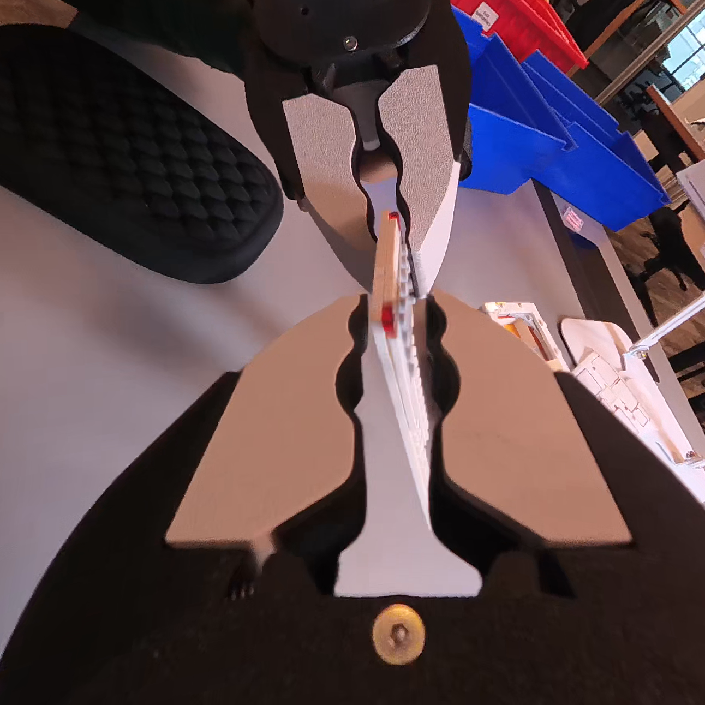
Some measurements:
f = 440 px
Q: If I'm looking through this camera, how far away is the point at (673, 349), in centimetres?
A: 272.1 centimetres.
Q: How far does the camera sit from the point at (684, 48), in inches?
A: 171.0 inches.
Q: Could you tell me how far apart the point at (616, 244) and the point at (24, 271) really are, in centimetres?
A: 353.9 centimetres.
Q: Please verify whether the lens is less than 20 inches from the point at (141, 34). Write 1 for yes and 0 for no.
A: 1
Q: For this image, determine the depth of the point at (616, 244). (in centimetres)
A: 297.3 centimetres.
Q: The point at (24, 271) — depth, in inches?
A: 8.8 inches.
